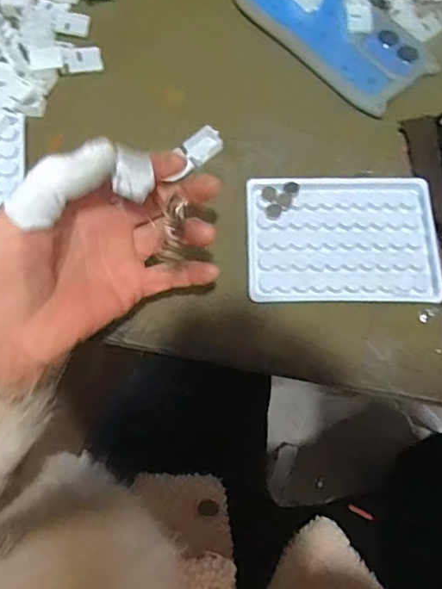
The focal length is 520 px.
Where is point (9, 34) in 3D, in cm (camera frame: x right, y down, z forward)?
(-17.2, -21.2, 42.3)

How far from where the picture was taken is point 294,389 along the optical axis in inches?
39.08

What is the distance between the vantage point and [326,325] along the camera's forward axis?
34.4 cm

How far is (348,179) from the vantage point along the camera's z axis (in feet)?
1.248

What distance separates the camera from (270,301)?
1.147 ft

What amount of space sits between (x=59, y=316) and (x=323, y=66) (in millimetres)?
294

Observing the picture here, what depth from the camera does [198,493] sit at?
0.421 meters

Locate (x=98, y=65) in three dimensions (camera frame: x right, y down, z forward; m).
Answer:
(-0.099, -0.186, 0.422)

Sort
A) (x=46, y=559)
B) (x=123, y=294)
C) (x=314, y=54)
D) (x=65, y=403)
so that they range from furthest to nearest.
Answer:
1. (x=65, y=403)
2. (x=314, y=54)
3. (x=123, y=294)
4. (x=46, y=559)

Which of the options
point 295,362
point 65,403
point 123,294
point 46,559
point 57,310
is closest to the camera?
point 46,559

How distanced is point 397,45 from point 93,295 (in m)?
0.326

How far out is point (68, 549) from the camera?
24.0 cm

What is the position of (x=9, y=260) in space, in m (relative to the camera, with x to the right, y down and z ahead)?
(-0.099, -0.016, 0.244)

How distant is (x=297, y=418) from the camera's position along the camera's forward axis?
0.991 meters

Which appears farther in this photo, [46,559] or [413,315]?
[413,315]

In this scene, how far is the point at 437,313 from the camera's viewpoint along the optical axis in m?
0.352

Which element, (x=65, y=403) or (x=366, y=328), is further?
(x=65, y=403)

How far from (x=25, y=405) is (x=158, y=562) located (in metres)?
0.104

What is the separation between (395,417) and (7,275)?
876mm

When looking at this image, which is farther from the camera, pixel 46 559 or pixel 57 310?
pixel 57 310

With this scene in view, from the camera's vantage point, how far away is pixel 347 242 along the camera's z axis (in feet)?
1.199

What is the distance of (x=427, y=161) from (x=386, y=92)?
0.216ft

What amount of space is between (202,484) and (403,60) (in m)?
0.385
